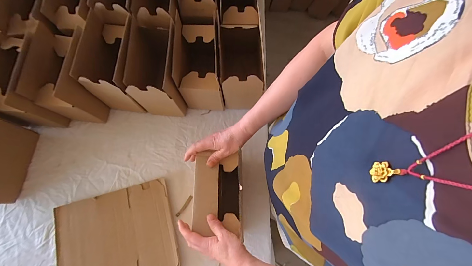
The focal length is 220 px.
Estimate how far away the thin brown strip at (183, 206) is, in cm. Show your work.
Opposite edges: (192, 195), (176, 217)
Physical size: about 7.0 cm
Size in pixels = sqrt((192 - 176)^2 + (217 - 195)^2) = 27 px
Depth = focal length * physical size / size in pixels = 220 * 7.0 / 27 = 57.0 cm
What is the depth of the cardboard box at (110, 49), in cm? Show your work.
Opposite edges: (93, 2), (112, 108)
Physical size: about 29.0 cm
Size in pixels = sqrt((112 - 93)^2 + (108 - 2)^2) = 108 px
Depth = focal length * physical size / size in pixels = 220 * 29.0 / 108 = 59.1 cm
